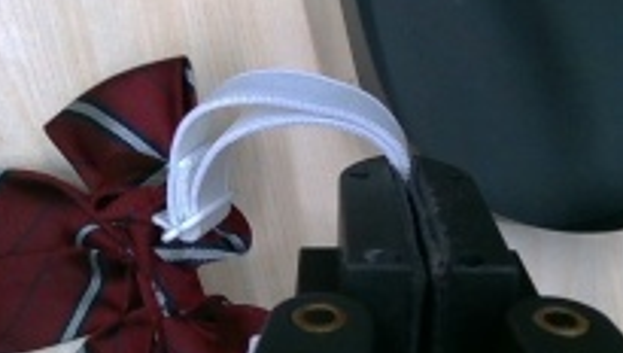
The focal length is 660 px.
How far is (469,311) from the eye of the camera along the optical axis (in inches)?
3.04

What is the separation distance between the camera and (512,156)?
245 millimetres

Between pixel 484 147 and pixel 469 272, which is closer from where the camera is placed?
pixel 469 272

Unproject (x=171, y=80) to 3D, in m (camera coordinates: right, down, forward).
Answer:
(-0.046, -0.032, 0.221)

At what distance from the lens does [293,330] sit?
7.0 cm

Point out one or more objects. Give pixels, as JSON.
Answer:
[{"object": "dark red striped bow tie", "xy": [68, 254]}]

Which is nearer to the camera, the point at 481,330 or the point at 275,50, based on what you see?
the point at 481,330

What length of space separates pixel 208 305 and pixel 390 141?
0.13 metres

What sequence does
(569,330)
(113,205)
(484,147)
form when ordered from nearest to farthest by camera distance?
(569,330) → (113,205) → (484,147)

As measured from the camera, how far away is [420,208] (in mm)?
95

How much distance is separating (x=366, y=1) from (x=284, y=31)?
0.105 feet

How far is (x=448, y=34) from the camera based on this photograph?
0.797 feet

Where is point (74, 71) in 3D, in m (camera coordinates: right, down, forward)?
(-0.082, -0.036, 0.230)

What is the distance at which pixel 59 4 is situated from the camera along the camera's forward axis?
0.754 ft

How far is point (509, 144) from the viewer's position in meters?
0.24

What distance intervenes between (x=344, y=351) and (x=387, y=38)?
0.19 meters

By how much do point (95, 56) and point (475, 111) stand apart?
0.14 m

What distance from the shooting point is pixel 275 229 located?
0.24 metres
